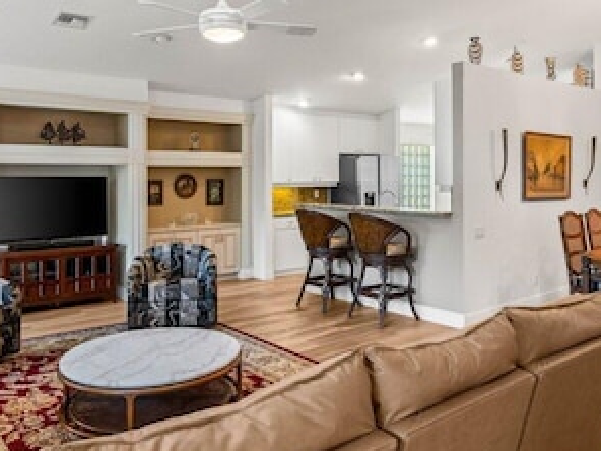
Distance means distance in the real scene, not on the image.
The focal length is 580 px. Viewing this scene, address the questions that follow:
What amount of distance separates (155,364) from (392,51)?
4639 millimetres

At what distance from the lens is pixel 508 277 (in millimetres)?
5783

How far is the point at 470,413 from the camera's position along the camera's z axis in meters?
1.58

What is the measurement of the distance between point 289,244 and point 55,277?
3.20 meters

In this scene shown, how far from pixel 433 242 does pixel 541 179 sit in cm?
146

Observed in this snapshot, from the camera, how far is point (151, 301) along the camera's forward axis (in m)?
5.24

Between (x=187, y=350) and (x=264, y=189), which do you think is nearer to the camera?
(x=187, y=350)

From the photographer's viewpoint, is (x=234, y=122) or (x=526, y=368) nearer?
(x=526, y=368)

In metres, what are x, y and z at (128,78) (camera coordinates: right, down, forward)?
(-1.96, -1.71, 6.62)

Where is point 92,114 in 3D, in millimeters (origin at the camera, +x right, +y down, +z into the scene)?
(-2485, -1346, 6955)

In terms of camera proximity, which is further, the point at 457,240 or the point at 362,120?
the point at 362,120

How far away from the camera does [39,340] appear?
16.9 ft

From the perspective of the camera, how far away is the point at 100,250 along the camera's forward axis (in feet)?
21.7

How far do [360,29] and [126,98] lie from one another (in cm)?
280

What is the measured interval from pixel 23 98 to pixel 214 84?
2.17m

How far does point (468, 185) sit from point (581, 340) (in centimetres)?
335

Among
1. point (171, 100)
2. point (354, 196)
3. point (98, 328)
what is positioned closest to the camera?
point (98, 328)

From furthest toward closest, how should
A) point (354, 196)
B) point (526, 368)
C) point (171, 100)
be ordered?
point (354, 196) → point (171, 100) → point (526, 368)

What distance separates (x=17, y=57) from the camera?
572 centimetres

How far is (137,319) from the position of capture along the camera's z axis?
5314 mm

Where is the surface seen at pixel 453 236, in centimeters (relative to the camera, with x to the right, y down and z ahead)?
(144, 9, 537)

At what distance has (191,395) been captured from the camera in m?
3.66

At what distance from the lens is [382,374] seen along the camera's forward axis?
1519mm
